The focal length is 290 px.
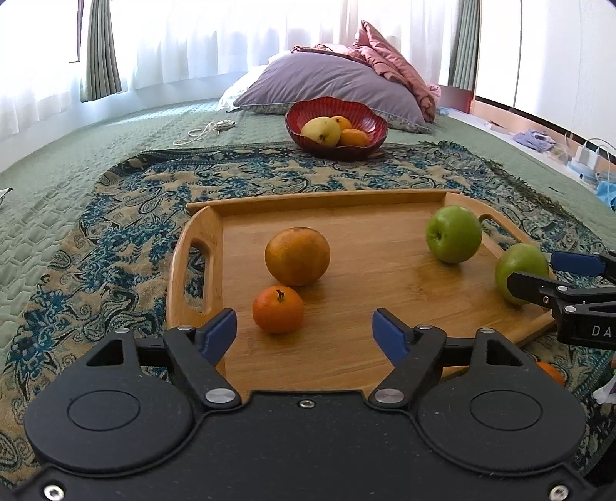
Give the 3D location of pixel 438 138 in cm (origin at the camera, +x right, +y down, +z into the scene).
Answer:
(41.6, -32.8, 79.4)

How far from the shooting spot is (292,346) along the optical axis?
191 millimetres

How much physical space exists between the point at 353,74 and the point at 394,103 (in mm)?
191

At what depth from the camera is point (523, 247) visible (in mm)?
206

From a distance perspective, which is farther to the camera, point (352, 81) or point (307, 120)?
point (352, 81)

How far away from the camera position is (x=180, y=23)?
113.1 cm

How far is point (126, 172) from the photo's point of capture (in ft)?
1.523

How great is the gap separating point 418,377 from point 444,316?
0.172m

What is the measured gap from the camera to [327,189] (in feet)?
1.362

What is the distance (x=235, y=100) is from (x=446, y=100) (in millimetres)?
1422

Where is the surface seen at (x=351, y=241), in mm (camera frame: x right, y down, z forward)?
(46, -1, 294)

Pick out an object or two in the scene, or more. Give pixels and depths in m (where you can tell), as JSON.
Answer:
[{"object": "red bowl", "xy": [336, 127], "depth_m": 0.527}, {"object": "wooden tray", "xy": [385, 204], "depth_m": 0.363}, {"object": "white cable", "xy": [208, 129]}, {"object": "small tangerine", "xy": [278, 315], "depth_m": 0.183}, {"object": "purple pillow", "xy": [331, 87], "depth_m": 0.867}]

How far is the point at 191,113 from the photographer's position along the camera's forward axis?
3.490ft

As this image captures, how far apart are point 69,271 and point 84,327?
100 millimetres

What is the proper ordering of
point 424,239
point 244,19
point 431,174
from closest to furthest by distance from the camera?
point 424,239 < point 431,174 < point 244,19

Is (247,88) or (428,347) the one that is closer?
(428,347)

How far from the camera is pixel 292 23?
48.77 inches

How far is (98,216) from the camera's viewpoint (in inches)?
13.37
